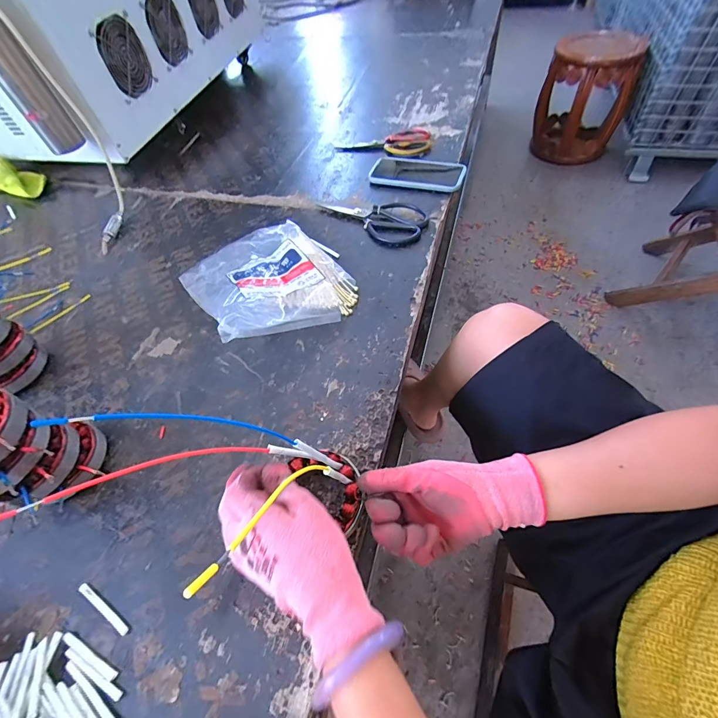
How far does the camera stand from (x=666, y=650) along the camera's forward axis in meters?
0.285

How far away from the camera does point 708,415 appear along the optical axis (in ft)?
0.993

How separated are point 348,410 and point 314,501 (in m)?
0.142

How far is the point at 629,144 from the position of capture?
1332 mm

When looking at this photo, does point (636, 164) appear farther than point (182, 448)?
Yes

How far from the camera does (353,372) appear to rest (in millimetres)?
443

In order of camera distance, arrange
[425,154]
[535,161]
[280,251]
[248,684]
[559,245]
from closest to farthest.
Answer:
[248,684] → [280,251] → [425,154] → [559,245] → [535,161]

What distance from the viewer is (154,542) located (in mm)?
353

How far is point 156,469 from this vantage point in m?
0.397

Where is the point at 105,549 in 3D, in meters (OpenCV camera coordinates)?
(-0.247, 0.186, 0.352)

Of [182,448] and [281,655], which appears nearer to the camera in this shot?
[281,655]

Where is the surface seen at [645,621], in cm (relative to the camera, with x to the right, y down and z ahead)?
(24.1, 22.1, 30.5)

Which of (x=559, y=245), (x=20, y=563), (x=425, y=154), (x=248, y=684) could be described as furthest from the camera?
(x=559, y=245)

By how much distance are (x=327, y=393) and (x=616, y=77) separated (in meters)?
1.584

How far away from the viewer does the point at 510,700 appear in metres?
0.367

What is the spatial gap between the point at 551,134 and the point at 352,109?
1.044m

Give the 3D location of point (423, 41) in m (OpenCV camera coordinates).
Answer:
(0.179, -0.881, 1.006)

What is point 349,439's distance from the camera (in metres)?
0.395

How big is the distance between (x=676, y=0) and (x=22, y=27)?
1685 mm

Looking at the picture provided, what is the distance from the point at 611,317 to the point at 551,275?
0.223m

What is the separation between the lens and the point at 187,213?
2.217 feet

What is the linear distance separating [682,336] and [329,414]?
1.167 meters

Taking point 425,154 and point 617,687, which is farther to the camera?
point 425,154
